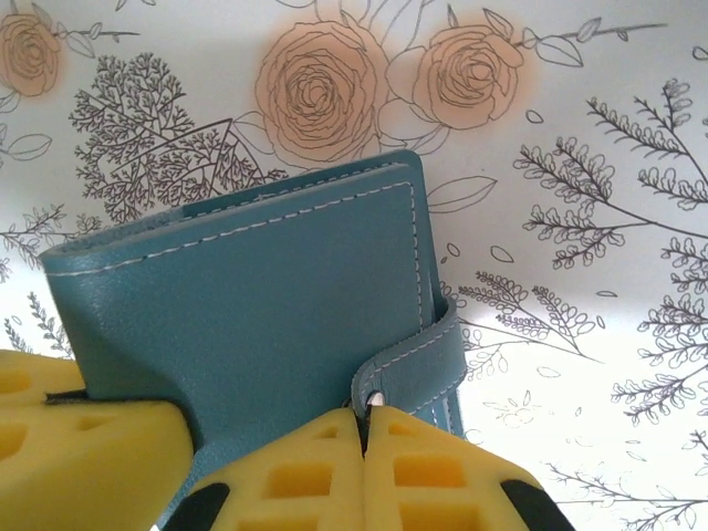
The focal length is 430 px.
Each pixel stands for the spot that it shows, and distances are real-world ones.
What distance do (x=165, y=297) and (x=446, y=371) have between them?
2.81 inches

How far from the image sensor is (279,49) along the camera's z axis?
0.12 m

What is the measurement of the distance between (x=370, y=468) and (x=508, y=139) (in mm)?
88

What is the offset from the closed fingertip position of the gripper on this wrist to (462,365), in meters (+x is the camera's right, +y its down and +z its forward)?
(0.028, -0.008, 0.024)

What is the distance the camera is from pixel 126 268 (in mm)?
70

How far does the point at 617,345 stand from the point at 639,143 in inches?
2.11

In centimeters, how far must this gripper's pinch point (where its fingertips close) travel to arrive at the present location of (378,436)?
1.8

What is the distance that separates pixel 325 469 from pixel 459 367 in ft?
0.19

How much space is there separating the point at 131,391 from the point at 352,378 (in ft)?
0.15

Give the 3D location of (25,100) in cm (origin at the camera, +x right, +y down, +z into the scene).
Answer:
(-11.6, -5.8, 15.0)

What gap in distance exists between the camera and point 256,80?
0.13 m

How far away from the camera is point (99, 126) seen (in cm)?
14.4

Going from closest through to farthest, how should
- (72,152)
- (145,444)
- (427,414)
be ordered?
1. (145,444)
2. (427,414)
3. (72,152)

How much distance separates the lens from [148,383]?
0.08 meters

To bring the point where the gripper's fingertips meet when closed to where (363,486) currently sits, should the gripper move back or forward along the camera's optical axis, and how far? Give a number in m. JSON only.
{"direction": "back", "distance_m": 0.031}

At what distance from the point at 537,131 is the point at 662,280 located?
0.05m

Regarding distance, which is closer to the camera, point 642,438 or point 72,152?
point 642,438

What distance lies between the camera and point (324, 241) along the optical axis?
89 millimetres

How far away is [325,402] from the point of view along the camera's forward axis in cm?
9.6

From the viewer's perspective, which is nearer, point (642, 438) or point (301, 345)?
point (301, 345)

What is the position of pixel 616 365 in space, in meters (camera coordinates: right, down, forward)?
(0.072, 0.028, 0.118)

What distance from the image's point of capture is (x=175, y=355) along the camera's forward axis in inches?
3.05

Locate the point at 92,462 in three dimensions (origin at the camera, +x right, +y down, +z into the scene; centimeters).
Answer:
(-4.0, 3.0, 6.5)

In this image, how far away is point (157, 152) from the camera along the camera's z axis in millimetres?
141

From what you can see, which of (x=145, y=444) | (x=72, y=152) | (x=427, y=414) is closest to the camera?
(x=145, y=444)

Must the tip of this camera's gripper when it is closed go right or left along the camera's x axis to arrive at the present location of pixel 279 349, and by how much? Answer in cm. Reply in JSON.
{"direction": "left", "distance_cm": 1.7}

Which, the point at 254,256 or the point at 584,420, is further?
the point at 584,420
